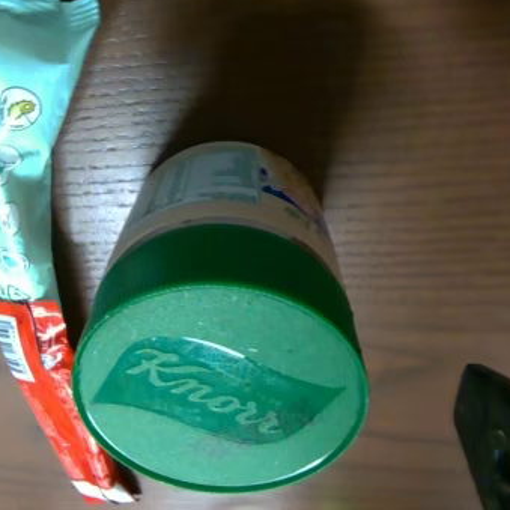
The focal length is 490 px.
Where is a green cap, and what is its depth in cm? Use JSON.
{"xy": [221, 379], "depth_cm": 10.4}
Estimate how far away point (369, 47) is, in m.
0.146
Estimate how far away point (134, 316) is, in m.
0.099
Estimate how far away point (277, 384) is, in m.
0.103
